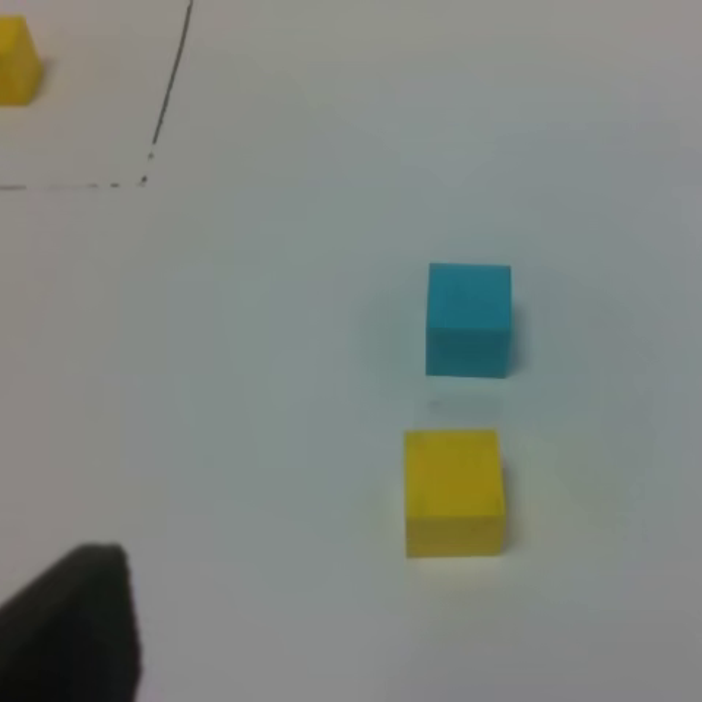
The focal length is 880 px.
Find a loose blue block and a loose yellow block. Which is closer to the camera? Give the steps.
Loose blue block: pixel (470, 316), depth ≈ 41.0 cm
Loose yellow block: pixel (455, 490), depth ≈ 35.9 cm
Depths: 35.9 < 41.0
Closer to the camera: loose yellow block
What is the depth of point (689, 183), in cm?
51.7
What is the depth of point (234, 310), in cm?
47.0
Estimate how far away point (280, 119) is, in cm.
57.5
